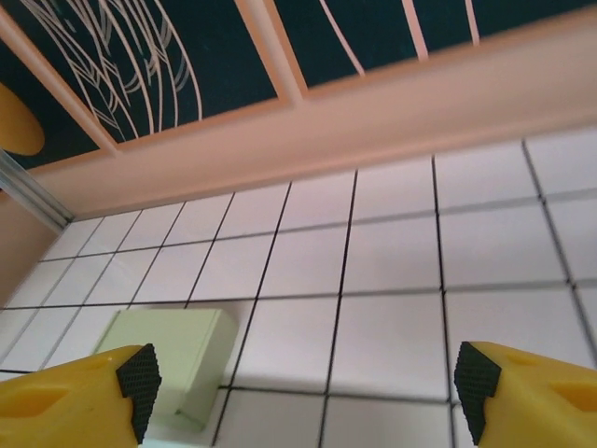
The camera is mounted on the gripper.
Does pixel (395,220) or pixel (276,224) sit farther from the camera?
Answer: Pixel (276,224).
Does pixel (26,18) or pixel (249,337) sit farther from the camera?
Answer: Pixel (26,18).
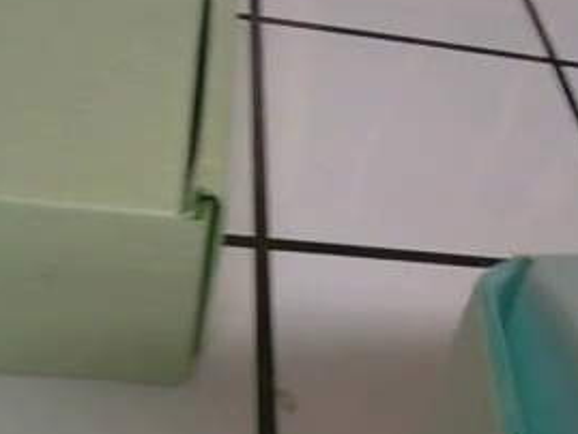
Does pixel (424,364) or pixel (422,125) sit farther from the camera?
Answer: Pixel (422,125).
Does pixel (218,432) or pixel (409,220) sit farther from the camera?
Answer: Pixel (409,220).
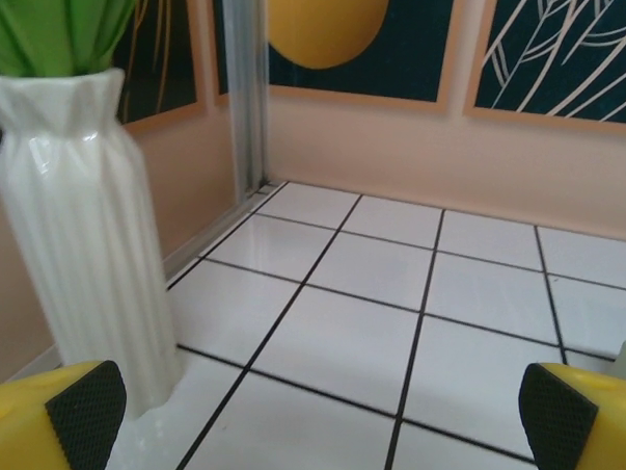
Does pixel (174,9) or pixel (241,61) sit farther from the camera?
Answer: Pixel (241,61).
Does pixel (597,238) or pixel (565,289) sit farther from the camera?
Answer: Pixel (597,238).
